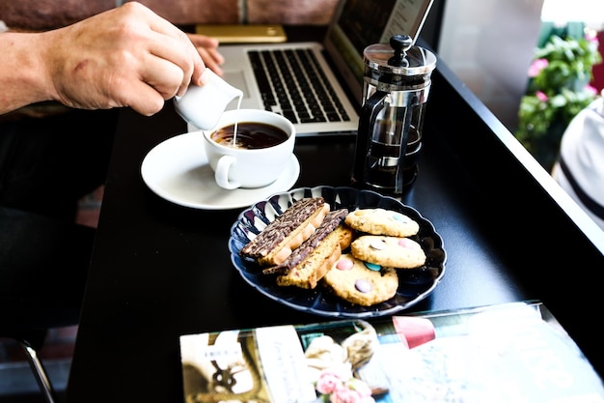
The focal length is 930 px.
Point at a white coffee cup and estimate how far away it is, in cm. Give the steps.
Pixel: (245, 158)
Edge pixels: (212, 168), (294, 129)
Apparent size = √((294 - 212)² + (168 - 129)²) = 91 px
Actual size ≈ 8.8 cm
Depth = focal length · actual size / apparent size = 930 · 8.8 / 91 = 89.9 cm
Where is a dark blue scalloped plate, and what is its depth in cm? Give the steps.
Pixel: (321, 295)
Edge pixels: (229, 241), (443, 268)
Apparent size = √((443 - 229)² + (268 - 241)²) = 216 px
Actual size ≈ 18.7 cm
Depth = focal length · actual size / apparent size = 930 · 18.7 / 216 = 80.5 cm
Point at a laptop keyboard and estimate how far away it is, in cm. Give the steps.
Pixel: (295, 86)
Edge pixels: (249, 51), (343, 121)
Apparent size = √((343 - 249)² + (121 - 51)²) = 117 px
Actual size ≈ 14.5 cm
Depth = focal length · actual size / apparent size = 930 · 14.5 / 117 = 115.3 cm
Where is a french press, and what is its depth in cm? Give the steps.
Pixel: (393, 114)
Edge pixels: (381, 191), (402, 35)
Apparent size = √((402 - 381)² + (191 - 35)²) = 157 px
Actual size ≈ 15.5 cm
Depth = focal length · actual size / apparent size = 930 · 15.5 / 157 = 91.8 cm
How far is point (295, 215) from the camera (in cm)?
85.0
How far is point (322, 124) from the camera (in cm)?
105.6
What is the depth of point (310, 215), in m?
0.848
